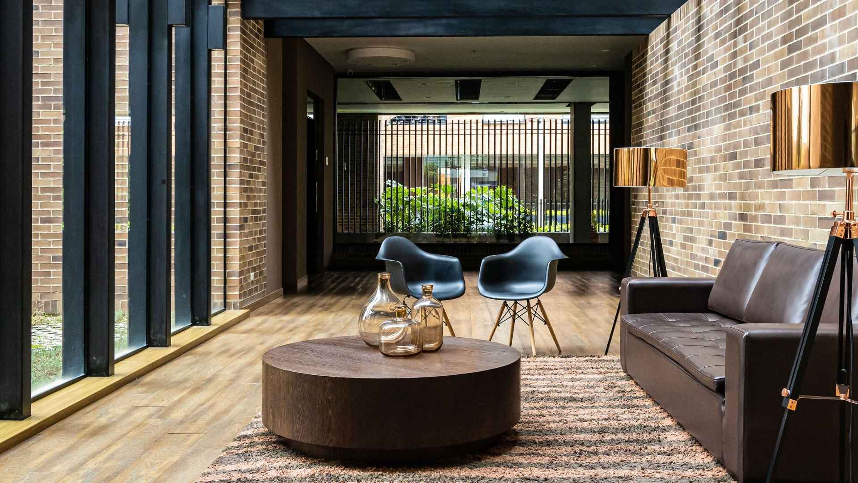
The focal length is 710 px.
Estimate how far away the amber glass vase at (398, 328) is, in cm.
296.3
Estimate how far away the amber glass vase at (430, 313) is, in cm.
305.3
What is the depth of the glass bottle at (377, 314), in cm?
307.4
